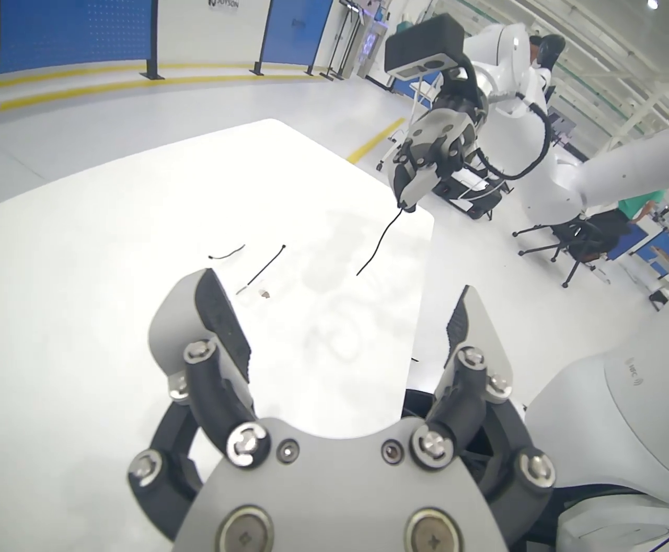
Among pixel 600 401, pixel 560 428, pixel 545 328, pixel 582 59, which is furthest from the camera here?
pixel 582 59

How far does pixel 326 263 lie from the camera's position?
0.45 metres

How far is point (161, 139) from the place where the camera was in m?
1.44

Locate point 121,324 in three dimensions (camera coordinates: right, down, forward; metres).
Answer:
(-0.235, 0.053, 0.257)

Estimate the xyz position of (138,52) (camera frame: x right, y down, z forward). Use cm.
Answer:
(-148.7, -163.7, 166.5)

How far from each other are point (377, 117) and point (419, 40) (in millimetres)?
3747

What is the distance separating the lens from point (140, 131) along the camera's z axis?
140.7 centimetres

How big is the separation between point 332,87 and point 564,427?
4.49m

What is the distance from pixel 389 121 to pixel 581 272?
308.6 cm

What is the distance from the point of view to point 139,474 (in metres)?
0.06

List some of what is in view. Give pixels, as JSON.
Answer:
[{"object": "zip tie", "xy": [378, 242]}]

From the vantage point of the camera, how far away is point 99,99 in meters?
1.44

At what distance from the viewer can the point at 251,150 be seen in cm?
58.6

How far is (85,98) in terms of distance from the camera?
54.98 inches

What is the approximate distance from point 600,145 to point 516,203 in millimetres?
2822

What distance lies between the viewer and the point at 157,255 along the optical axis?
326 mm

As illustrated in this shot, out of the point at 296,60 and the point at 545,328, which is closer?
the point at 545,328

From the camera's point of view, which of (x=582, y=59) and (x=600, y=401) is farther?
(x=582, y=59)
